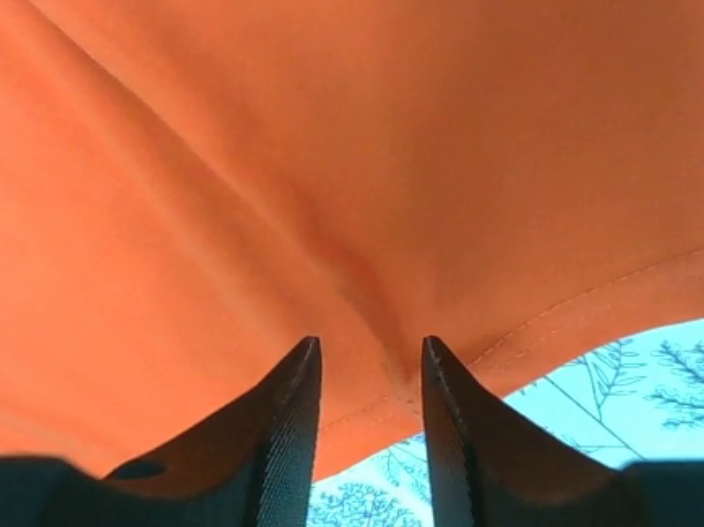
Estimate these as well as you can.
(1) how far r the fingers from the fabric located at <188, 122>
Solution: 7.0 cm
